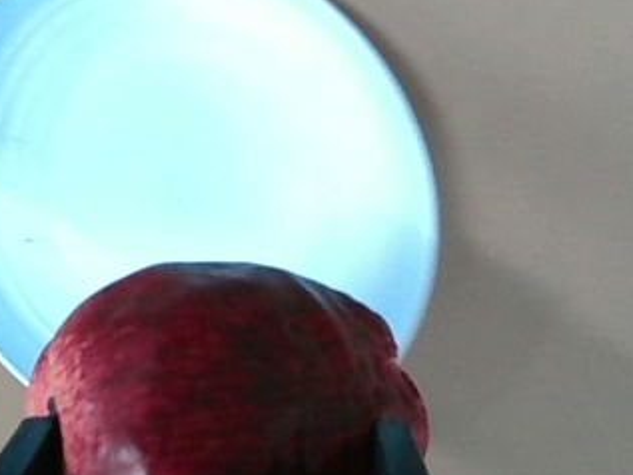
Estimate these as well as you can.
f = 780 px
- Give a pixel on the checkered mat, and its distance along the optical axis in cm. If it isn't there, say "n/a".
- n/a
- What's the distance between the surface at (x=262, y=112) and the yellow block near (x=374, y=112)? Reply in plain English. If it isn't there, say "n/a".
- n/a
- Is a light blue plate in the frame? (yes/no)
- Yes.
- Is there a dark red apple in view? (yes/no)
- Yes.
